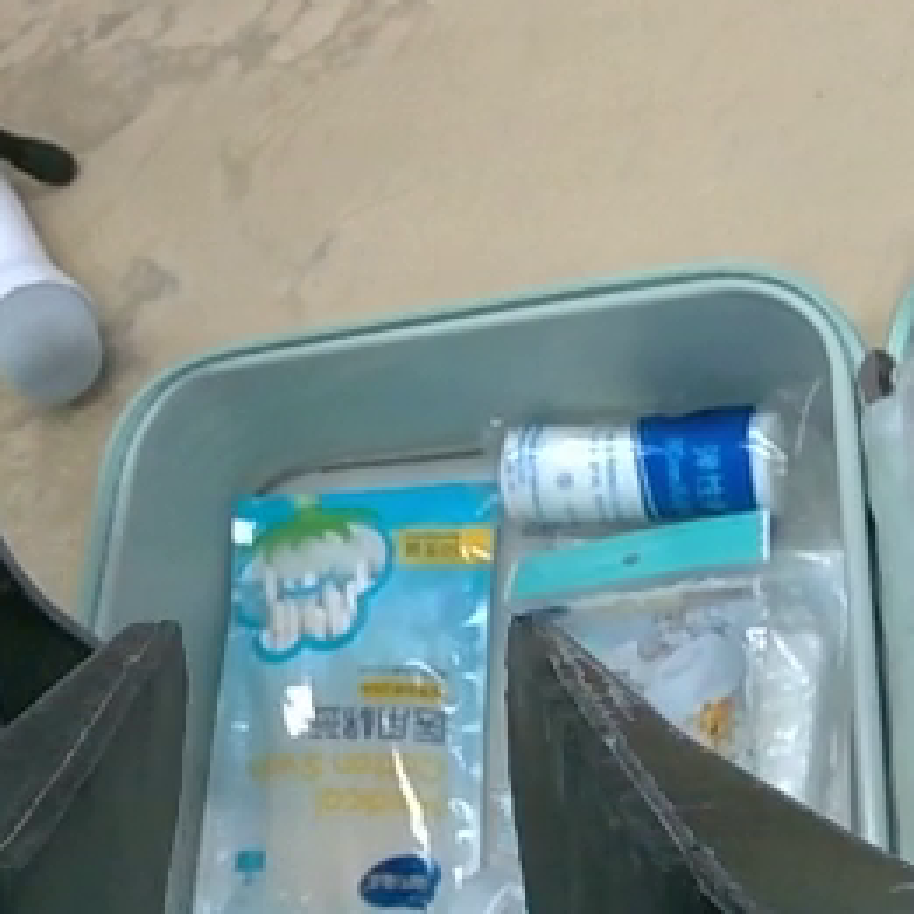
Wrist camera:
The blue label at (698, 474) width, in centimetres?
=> 3 centimetres
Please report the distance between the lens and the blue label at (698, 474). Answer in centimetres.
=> 39 centimetres
